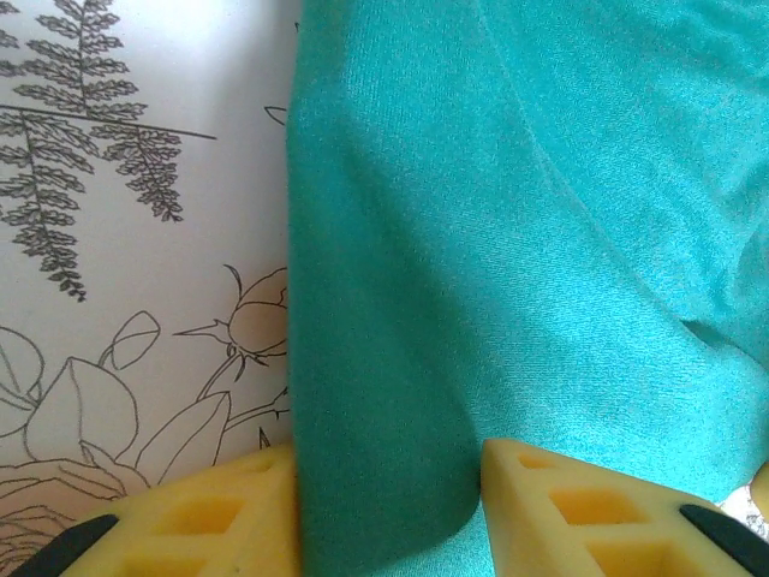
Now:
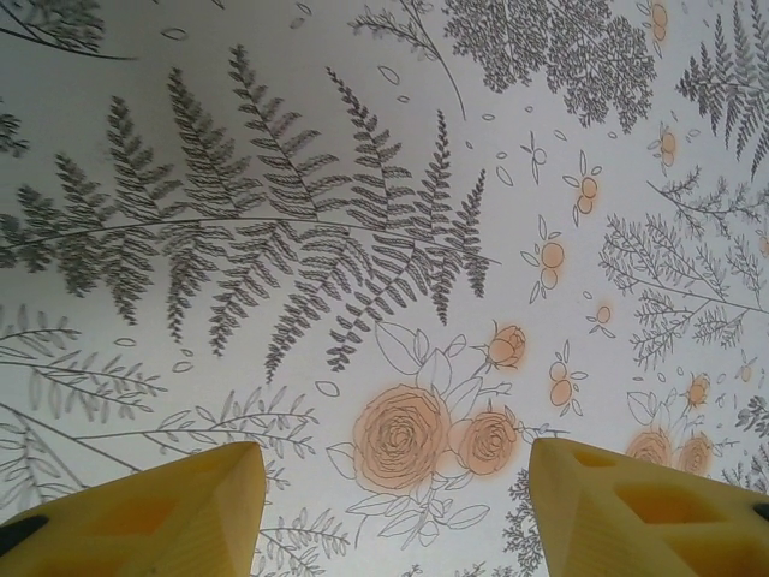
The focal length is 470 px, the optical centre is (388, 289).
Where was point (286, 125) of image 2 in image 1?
out of view
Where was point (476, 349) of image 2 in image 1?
[194, 335]
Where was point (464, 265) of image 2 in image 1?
[103, 150]
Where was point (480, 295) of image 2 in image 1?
[171, 214]
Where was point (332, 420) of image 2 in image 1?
out of view
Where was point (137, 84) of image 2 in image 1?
out of view
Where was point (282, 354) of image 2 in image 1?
out of view
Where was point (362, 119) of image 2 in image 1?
out of view
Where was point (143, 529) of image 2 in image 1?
on the gripper
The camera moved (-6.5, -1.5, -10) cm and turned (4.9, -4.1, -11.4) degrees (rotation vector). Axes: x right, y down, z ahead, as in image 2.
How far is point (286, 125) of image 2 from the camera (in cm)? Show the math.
Same point in image 1: out of view, so can't triangulate
Depth by eye ~ 14.7 cm
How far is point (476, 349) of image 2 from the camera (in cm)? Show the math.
Same point in image 1: (194, 335)
Lens distortion: small
Without the rotation = (194, 335) rotated by (-4.9, 4.1, 11.4) degrees = (222, 338)
Shift in x = 222 - 476 = -254 px
Pixels from centre = 222 - 388 = -166 px
Depth = (focal length * move right - pixels from centre * move ahead) / shift = (470 * (-6.5) - (-166) * (-10)) / (-254) = (-3055 - 1660) / (-254) = -4715 / (-254) = 18.6 cm
